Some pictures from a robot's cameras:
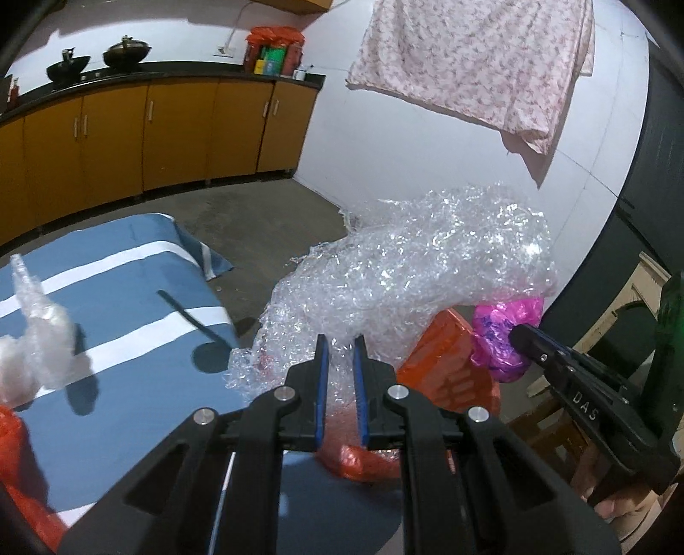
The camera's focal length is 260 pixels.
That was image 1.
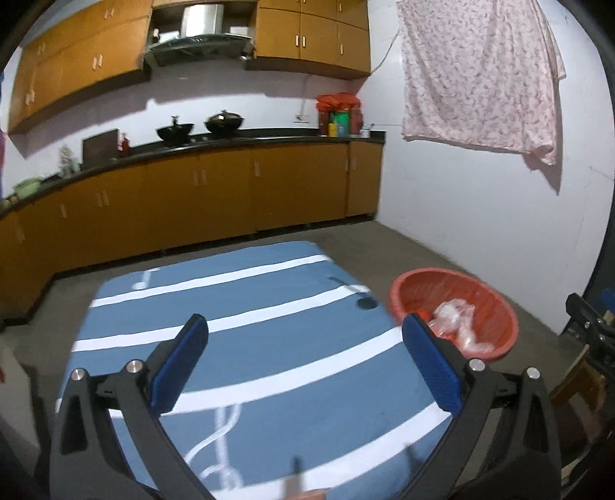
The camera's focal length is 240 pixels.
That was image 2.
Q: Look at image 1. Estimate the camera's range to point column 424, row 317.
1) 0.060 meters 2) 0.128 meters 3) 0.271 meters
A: 2
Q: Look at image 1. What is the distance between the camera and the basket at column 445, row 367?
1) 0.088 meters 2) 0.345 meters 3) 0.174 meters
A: 2
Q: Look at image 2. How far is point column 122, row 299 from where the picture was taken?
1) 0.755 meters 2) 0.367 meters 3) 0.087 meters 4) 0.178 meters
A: 2
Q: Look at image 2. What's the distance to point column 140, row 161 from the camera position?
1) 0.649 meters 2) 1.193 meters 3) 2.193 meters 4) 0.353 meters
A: 2
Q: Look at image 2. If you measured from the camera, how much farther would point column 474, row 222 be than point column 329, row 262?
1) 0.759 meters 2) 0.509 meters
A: 1
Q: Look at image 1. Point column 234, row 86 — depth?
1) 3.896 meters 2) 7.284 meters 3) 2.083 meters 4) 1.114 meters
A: 4
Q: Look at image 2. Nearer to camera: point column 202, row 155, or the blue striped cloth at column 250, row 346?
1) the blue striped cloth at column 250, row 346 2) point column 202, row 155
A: 1
